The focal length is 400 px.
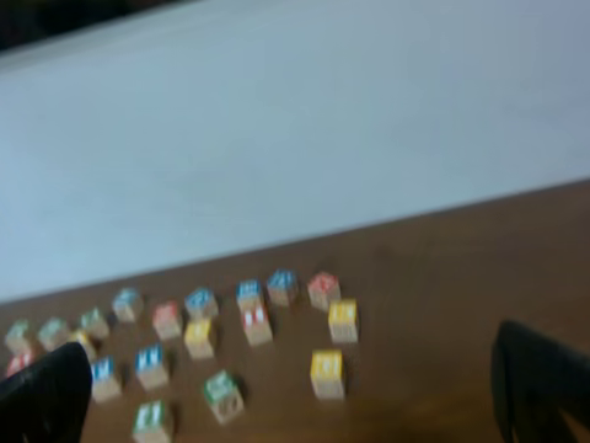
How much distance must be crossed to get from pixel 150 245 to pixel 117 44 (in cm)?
31.5

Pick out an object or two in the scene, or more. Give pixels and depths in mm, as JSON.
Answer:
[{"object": "white wall", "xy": [283, 147], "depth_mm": 600}]

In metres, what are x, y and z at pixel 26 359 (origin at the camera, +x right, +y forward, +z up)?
(-0.350, 0.502, -0.180)

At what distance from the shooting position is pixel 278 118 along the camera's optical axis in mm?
578

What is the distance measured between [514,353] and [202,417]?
39.9 centimetres

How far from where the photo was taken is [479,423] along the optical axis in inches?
14.01

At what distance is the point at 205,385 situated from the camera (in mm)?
415

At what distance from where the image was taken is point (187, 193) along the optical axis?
625 millimetres

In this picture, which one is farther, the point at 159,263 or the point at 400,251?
the point at 159,263

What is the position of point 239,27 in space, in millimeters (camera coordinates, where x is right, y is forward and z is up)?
(-74, 517, 254)

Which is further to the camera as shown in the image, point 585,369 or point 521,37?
point 521,37

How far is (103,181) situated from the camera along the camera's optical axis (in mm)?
606

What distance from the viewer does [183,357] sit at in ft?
1.622

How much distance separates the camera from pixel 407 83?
0.568 metres

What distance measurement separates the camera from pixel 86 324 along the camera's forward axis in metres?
0.542

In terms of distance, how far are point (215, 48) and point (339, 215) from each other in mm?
317

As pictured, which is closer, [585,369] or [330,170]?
[585,369]

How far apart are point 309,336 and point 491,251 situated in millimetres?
276
